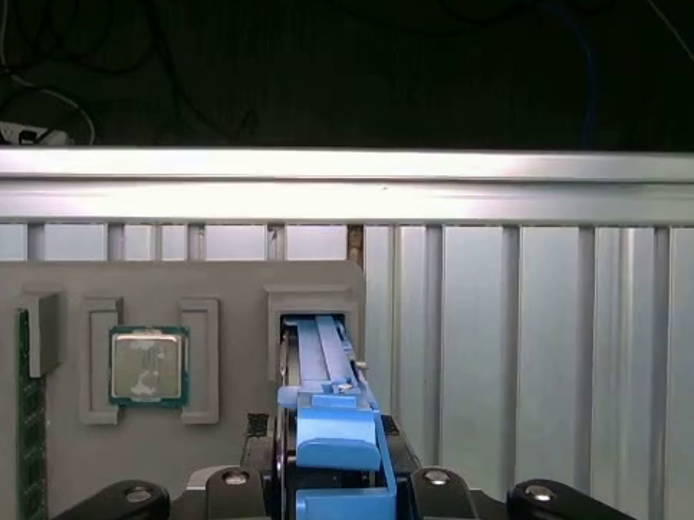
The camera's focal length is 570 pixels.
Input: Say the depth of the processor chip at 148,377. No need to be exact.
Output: 26cm, roughly.
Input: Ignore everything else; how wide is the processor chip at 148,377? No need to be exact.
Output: I'd put it at 3cm.
